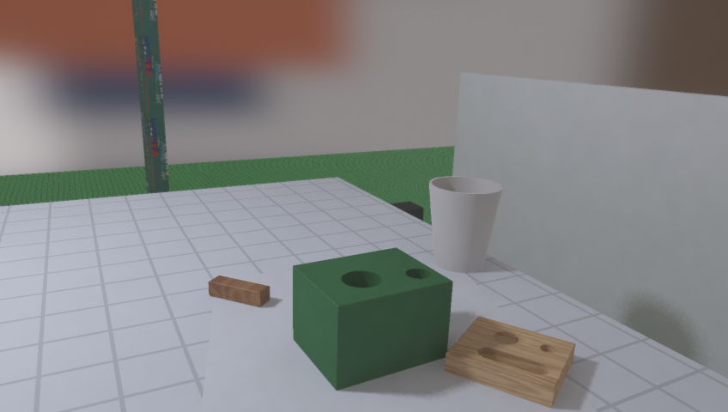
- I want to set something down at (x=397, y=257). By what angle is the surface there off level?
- about 0 deg
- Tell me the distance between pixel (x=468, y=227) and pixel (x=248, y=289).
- about 23.8cm
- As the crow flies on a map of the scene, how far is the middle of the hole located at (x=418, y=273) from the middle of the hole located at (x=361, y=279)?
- about 4.7cm
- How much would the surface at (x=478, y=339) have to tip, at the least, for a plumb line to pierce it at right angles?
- about 0 deg
